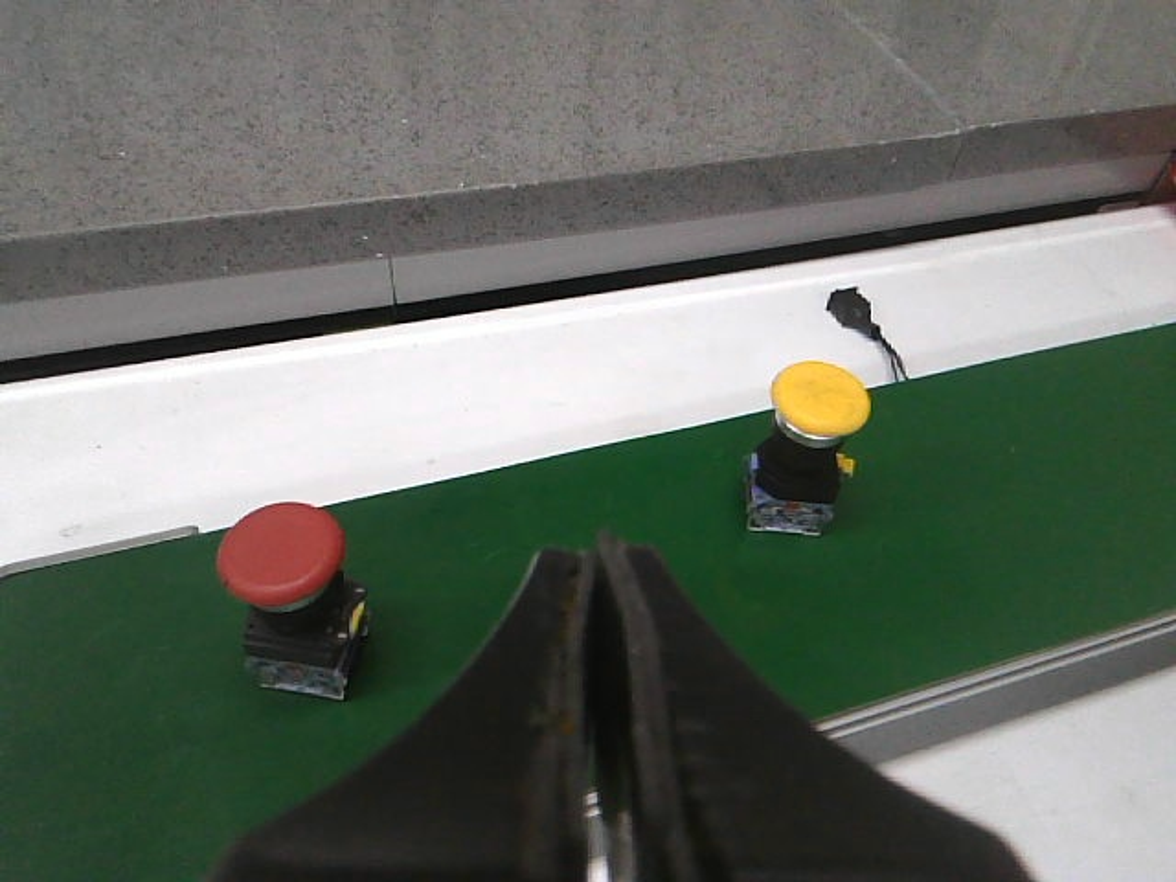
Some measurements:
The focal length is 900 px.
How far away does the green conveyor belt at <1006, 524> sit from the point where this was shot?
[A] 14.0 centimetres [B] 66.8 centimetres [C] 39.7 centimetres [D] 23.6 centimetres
[C] 39.7 centimetres

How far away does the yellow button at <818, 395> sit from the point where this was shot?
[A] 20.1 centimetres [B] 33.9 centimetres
[B] 33.9 centimetres

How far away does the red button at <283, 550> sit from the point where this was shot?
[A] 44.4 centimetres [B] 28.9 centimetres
[B] 28.9 centimetres

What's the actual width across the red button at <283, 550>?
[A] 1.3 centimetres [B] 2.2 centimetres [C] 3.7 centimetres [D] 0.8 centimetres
[C] 3.7 centimetres

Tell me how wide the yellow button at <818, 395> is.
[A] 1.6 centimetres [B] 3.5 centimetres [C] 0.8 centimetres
[B] 3.5 centimetres

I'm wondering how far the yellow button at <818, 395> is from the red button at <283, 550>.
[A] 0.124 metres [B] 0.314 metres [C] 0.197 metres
[C] 0.197 metres

